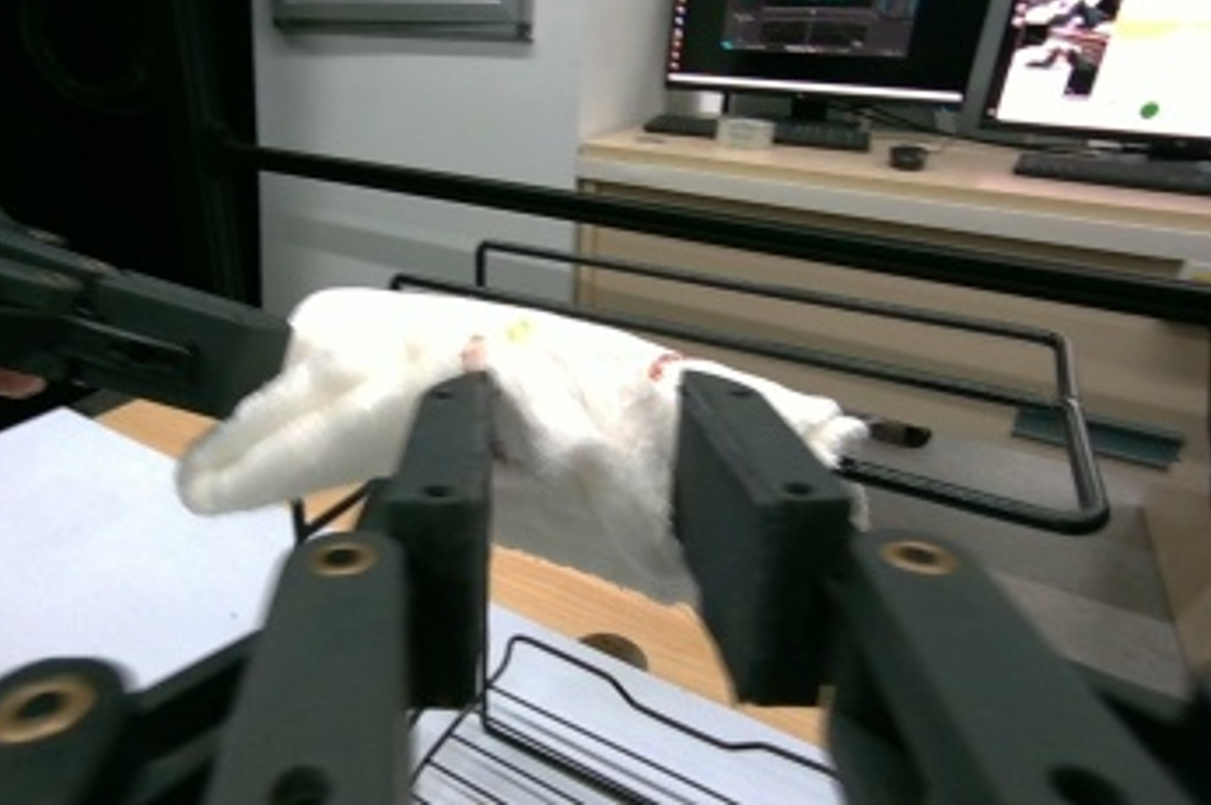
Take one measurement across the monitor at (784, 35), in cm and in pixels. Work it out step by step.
Actual span: about 59.8 cm
Edges: (673, 35), (978, 35)
Span in pixels = 978 - 673 = 305 px
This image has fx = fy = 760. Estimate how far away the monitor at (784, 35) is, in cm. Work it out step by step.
Distance from the camera = focal length * actual span / span in pixels = 760 * 59.8 / 305 = 149.0 cm
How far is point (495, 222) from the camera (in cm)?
158.7
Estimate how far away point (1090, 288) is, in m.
0.84
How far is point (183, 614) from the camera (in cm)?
47.5
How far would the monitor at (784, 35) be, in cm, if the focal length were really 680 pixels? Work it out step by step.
Distance from the camera = focal length * actual span / span in pixels = 680 * 59.8 / 305 = 133.3 cm
